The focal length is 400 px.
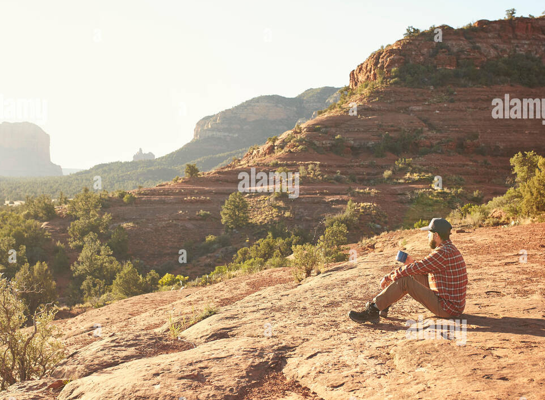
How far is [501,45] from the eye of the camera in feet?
155

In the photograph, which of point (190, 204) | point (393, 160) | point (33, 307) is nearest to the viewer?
point (33, 307)

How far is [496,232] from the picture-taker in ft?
35.3

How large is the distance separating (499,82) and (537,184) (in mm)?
36910

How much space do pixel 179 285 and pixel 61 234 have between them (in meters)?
15.2

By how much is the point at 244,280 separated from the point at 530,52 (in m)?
50.7

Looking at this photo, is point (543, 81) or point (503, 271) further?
point (543, 81)

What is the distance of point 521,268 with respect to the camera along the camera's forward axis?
7.04 m

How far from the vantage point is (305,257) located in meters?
9.24

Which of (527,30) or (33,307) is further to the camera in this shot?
(527,30)

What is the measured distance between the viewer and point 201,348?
15.4ft

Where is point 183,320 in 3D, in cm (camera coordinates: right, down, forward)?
(-154, 208, 676)

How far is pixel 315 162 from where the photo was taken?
3379 cm

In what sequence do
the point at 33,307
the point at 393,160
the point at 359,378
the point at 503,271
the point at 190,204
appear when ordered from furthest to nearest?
the point at 393,160 → the point at 190,204 → the point at 33,307 → the point at 503,271 → the point at 359,378

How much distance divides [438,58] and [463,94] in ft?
23.2

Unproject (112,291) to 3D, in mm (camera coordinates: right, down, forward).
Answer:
(-6681, 3826, 16327)

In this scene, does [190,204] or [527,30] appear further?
[527,30]

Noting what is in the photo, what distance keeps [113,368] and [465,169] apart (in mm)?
32935

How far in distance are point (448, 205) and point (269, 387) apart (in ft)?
73.3

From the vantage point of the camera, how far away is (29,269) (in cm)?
1876

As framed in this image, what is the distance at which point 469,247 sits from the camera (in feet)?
30.8

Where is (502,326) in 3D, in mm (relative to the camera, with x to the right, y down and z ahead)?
(2474, 1366, 4247)

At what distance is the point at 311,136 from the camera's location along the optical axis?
38.2 metres
